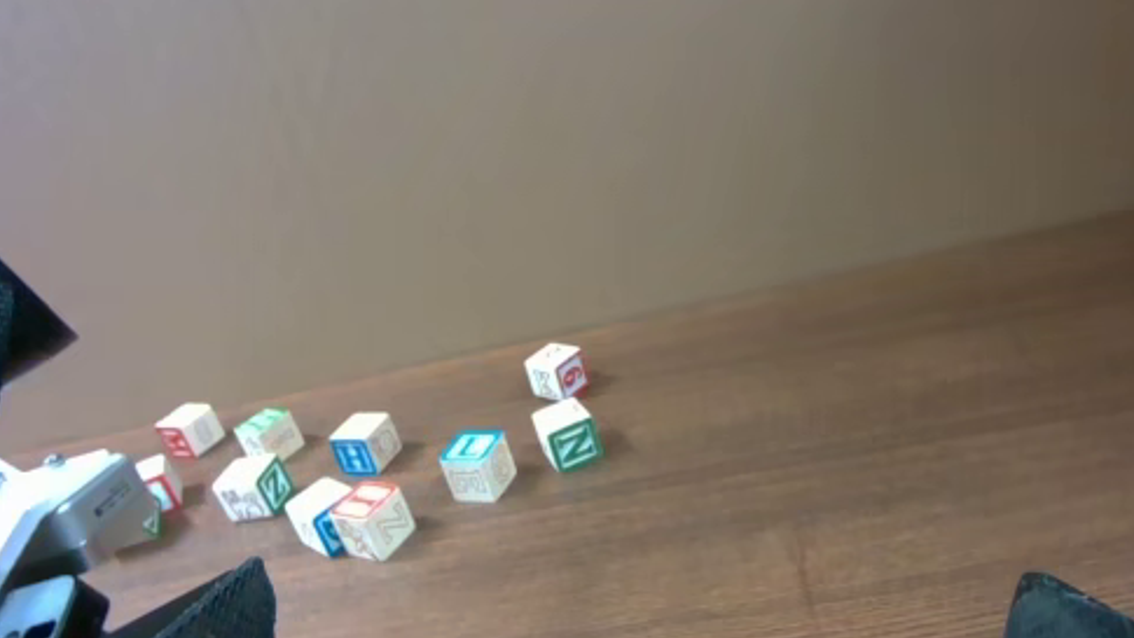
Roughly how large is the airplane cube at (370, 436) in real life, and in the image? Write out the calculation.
True size ≈ 4.3 cm
Opposite edges: (341, 466), (389, 418)
Apparent size = √((389 − 341)² + (466 − 418)²) = 68 px
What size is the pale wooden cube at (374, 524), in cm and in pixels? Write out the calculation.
True size ≈ 4.4 cm
Opposite edges: (355, 486), (390, 555)
Apparent size = √((390 − 355)² + (555 − 486)²) = 77 px
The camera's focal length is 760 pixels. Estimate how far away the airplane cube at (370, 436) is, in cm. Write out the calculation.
Distance from the camera = focal length × true size ÷ apparent size = 760 × 4.3 ÷ 68 = 48.1 cm
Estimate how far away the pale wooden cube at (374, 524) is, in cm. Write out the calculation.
Distance from the camera = focal length × true size ÷ apparent size = 760 × 4.4 ÷ 77 = 43.4 cm
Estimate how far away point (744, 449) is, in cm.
43.7
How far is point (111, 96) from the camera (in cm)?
55.9
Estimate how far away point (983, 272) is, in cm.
57.8
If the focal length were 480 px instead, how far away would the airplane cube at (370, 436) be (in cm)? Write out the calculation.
Distance from the camera = focal length × true size ÷ apparent size = 480 × 4.3 ÷ 68 = 30.4 cm
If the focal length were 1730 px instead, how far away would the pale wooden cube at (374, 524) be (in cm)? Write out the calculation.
Distance from the camera = focal length × true size ÷ apparent size = 1730 × 4.4 ÷ 77 = 98.9 cm
